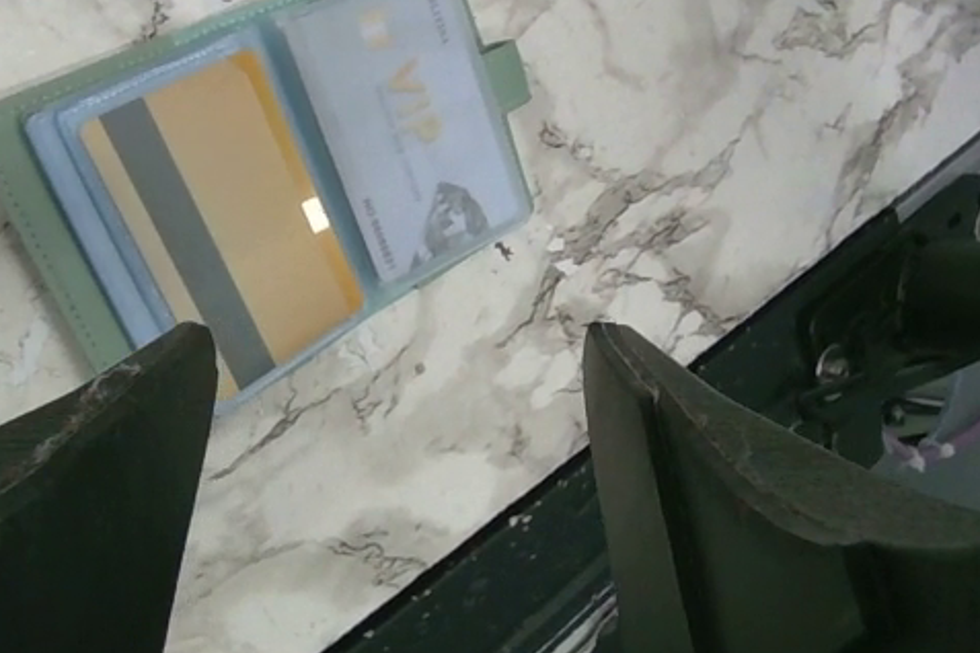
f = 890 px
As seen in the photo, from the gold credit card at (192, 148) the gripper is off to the right.
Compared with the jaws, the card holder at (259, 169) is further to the left in the image.
